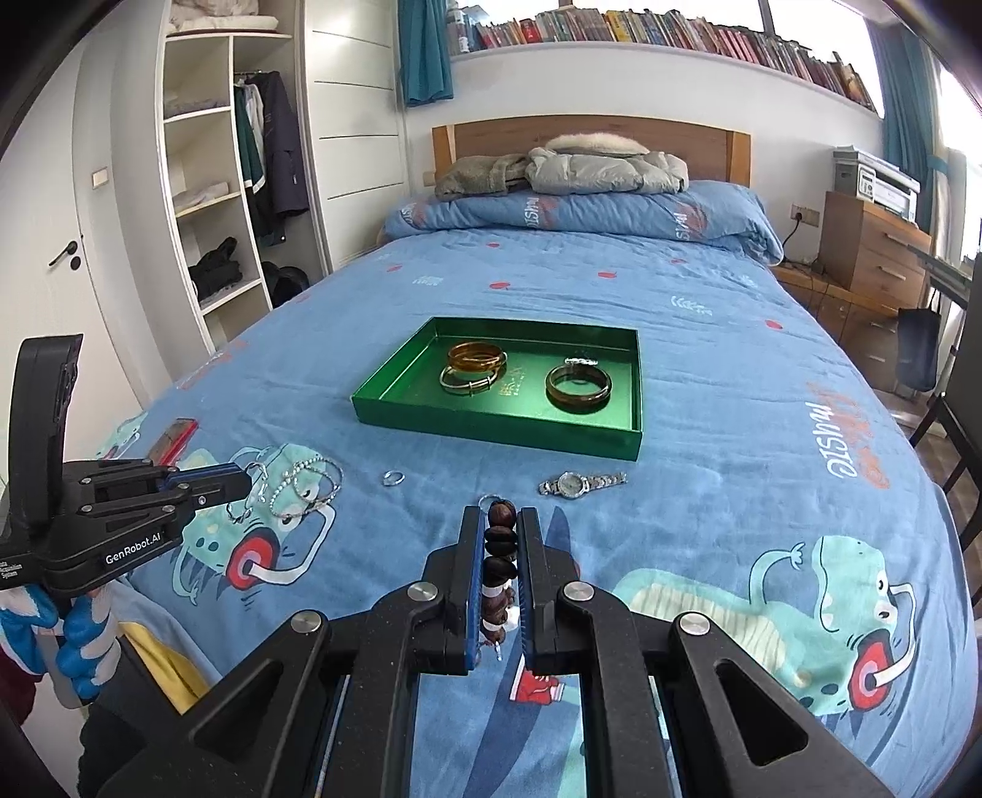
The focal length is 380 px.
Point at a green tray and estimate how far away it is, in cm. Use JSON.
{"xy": [529, 347], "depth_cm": 51.1}
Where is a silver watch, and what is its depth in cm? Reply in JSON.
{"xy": [571, 486], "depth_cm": 31.0}
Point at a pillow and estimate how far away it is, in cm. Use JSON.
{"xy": [612, 145], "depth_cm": 114.2}
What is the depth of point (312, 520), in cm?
31.0
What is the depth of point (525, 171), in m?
1.196
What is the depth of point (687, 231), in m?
1.091
